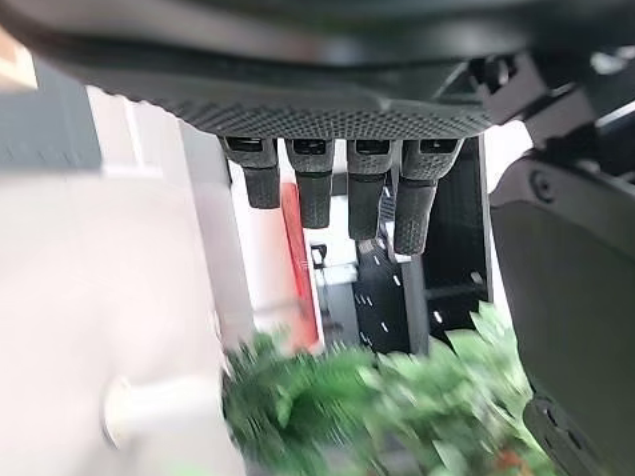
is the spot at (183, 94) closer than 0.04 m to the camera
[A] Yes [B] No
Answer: [B] No
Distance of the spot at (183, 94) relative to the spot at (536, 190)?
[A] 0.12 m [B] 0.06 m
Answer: [B] 0.06 m
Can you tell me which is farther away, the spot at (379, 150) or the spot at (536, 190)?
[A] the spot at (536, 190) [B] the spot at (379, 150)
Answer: [B] the spot at (379, 150)
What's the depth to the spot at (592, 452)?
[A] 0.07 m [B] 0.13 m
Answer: [A] 0.07 m
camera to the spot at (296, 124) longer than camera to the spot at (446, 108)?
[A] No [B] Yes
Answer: [B] Yes
